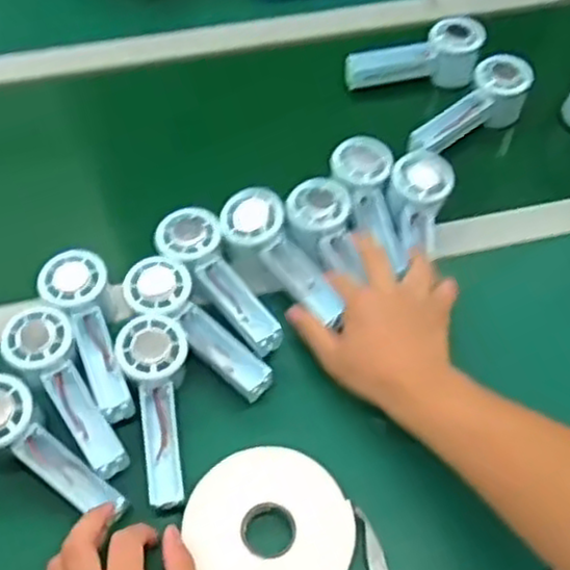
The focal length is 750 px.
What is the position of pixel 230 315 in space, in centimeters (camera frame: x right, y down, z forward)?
(-4.9, 2.7, 67.6)

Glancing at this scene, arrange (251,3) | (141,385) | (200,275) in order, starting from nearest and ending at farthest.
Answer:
1. (141,385)
2. (200,275)
3. (251,3)

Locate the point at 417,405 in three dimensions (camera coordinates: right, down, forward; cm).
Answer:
(10.3, 9.3, 58.2)

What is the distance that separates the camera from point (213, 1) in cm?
101.2

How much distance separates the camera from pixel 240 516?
0.588m

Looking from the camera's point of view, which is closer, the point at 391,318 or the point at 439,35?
the point at 391,318

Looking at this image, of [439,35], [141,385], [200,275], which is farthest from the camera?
[439,35]

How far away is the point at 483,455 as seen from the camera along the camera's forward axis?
20.97 inches

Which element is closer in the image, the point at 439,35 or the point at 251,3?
the point at 439,35

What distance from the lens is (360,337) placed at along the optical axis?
0.633 meters

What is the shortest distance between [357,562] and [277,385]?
170mm

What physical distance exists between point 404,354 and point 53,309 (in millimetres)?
299

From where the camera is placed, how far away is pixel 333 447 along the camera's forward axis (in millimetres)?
663

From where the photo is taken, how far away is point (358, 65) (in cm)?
85.6

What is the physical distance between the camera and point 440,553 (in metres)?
0.612

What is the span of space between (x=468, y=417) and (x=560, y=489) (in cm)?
8.6

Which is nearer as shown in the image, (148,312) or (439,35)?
(148,312)

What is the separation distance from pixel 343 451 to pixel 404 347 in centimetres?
11.7

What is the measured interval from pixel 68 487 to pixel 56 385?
0.085 metres

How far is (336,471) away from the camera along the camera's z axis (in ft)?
2.156

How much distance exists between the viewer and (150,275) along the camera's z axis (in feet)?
2.169

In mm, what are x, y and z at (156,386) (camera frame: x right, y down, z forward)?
(-105, 83, 618)

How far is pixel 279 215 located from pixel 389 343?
0.539 feet
